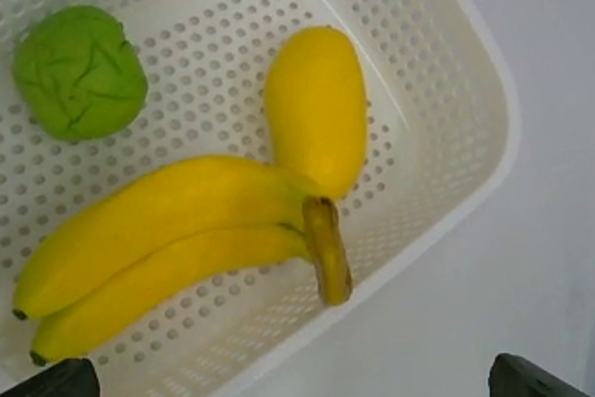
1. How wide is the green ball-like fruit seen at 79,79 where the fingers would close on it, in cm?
6.2
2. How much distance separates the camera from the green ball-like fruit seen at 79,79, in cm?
35.3
